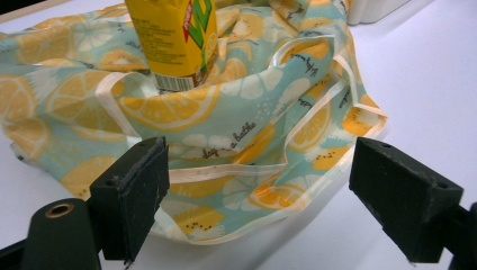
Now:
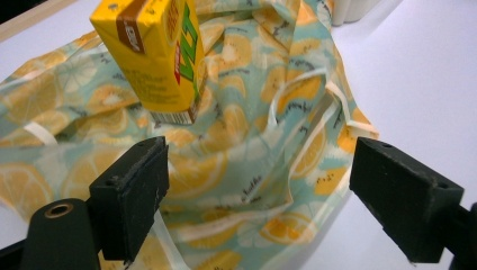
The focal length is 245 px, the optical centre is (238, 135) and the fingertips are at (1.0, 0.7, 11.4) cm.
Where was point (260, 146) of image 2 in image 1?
[256, 85]
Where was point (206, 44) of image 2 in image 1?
[220, 26]
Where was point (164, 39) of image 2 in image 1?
out of view
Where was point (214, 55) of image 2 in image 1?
[227, 37]
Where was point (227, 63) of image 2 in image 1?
[238, 36]
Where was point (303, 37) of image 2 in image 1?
[315, 16]
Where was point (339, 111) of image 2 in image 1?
[346, 91]
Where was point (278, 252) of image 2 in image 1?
[265, 215]
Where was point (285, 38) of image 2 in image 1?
[297, 21]
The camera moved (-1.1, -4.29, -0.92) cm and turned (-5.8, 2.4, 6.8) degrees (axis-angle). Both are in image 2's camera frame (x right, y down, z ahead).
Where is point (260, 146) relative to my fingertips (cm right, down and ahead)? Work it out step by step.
In image 1: (256, 85)
Lens distortion: small
With the camera's turn undone = (256, 85) rotated by (5.8, -2.4, -6.8) degrees = (238, 57)
Parallax in y = 57 - 146 = -89 px
Pixels from centre = 57 - 135 = -78 px
Depth = (focal length × move down - pixels from centre × move ahead) / parallax = (245 × (-4.29) - (-78) × (-0.92)) / (-89) = (-1051.05 - 71.76) / (-89) = -1122.81 / (-89) = 12.6 cm
Right of the camera = (x - centre x) × depth / focal length = (260 - 238) × 12.6 / 245 = 1.1 cm
Down from the camera = (y - centre y) × depth / focal length = (146 - 135) × 12.6 / 245 = 0.6 cm
From the fingertips = (right, down, depth) - fingertips = (1.1, 0.6, 12.6) - (1.0, 0.7, 11.4) = (0.1, -0.1, 1.2) cm
Between the fingers? maybe
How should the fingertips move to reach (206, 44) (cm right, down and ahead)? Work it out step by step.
In image 1: (220, 26)
Lens distortion: small
With the camera's turn undone = (220, 26) rotated by (5.8, -2.4, -6.8) degrees = (193, -2)
Parallax in y = -2 - 44 = -46 px
Pixels from centre = -2 - 135 = -137 px
Depth = (focal length × move down - pixels from centre × move ahead) / parallax = (245 × (-4.29) - (-137) × (-0.92)) / (-46) = (-1051.05 - 126.04) / (-46) = -1177.09 / (-46) = 25.6 cm
Right of the camera = (x - centre x) × depth / focal length = (206 - 238) × 25.6 / 245 = -3.3 cm
Down from the camera = (y - centre y) × depth / focal length = (44 - 135) × 25.6 / 245 = -9.5 cm
From the fingertips = (right, down, depth) - fingertips = (-3.3, -9.5, 25.6) - (1.0, 0.7, 11.4) = (-4.3, -10.2, 14.2) cm
Between the fingers? no
